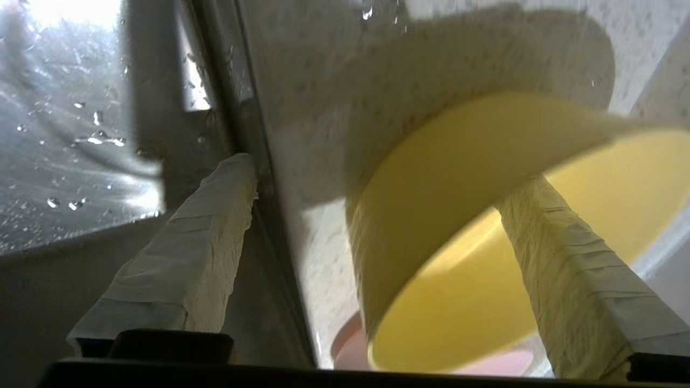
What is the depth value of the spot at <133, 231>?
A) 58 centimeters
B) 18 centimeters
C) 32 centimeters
C) 32 centimeters
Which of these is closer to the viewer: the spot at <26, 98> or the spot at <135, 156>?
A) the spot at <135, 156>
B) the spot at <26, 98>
B) the spot at <26, 98>
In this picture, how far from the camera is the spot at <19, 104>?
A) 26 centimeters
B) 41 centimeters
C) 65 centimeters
A) 26 centimeters
